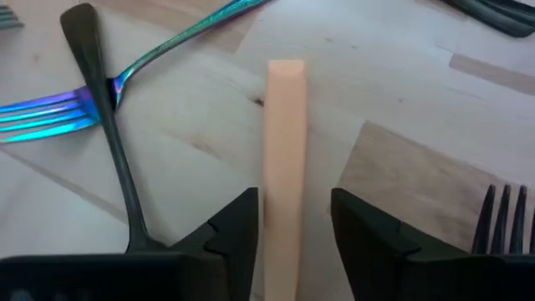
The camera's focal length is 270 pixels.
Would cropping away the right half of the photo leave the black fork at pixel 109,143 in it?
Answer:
yes
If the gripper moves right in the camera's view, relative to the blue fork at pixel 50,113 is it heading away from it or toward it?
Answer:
away from it
